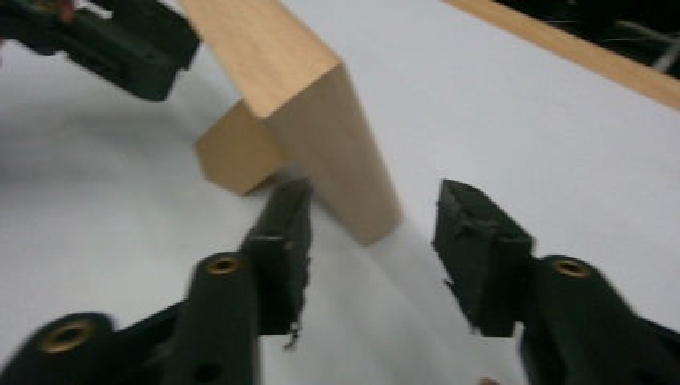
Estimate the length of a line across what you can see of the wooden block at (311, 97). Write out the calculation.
True span: about 2.6 cm
Edge pixels: (269, 127), (346, 74)
Span in the image = sqrt((346 - 269)^2 + (127 - 74)^2) = 93 px
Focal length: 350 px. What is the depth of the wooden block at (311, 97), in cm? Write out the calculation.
Distance = focal length * true span / span in the image = 350 * 2.6 / 93 = 9.8 cm
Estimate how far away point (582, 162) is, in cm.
24.2
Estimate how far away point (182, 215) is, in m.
0.20
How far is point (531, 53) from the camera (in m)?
0.33
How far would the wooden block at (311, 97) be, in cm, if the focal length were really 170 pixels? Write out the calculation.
Distance = focal length * true span / span in the image = 170 * 2.6 / 93 = 4.8 cm
